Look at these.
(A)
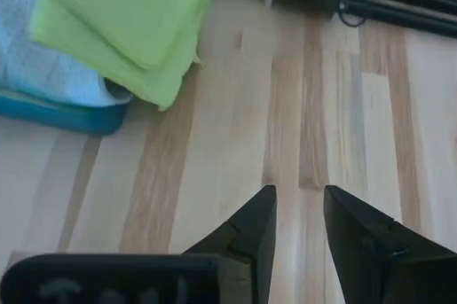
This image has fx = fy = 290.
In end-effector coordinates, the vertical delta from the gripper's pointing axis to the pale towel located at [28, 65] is 34 millimeters up.
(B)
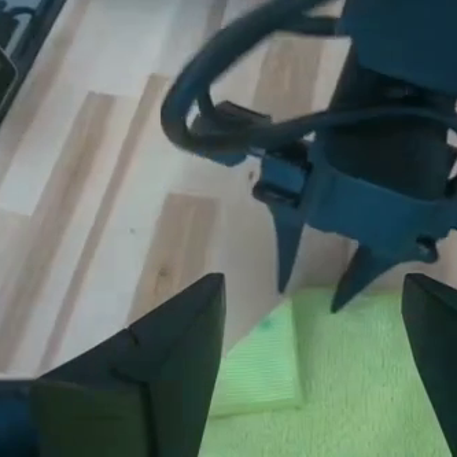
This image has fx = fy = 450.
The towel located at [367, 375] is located 188 millimeters from the end effector's fingertips.
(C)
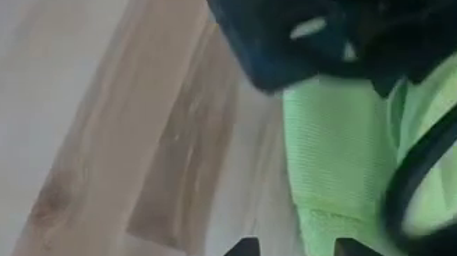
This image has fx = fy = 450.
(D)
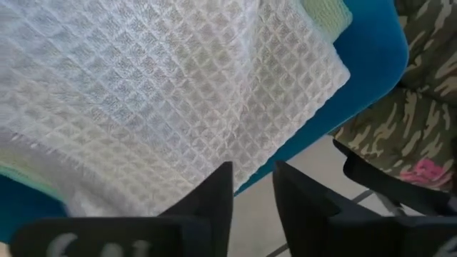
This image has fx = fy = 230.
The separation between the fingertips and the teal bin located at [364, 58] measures 94 millimeters.
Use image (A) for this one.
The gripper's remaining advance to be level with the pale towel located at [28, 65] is 166 millimeters.
